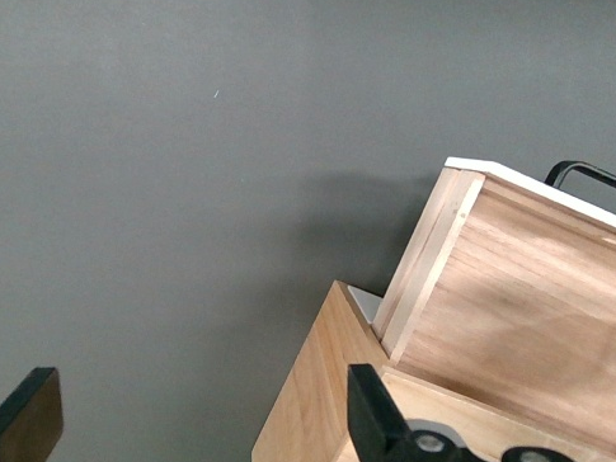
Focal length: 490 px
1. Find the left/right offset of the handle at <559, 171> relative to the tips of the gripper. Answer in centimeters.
28.0 cm right
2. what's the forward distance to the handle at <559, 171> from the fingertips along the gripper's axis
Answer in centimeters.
25.4 cm
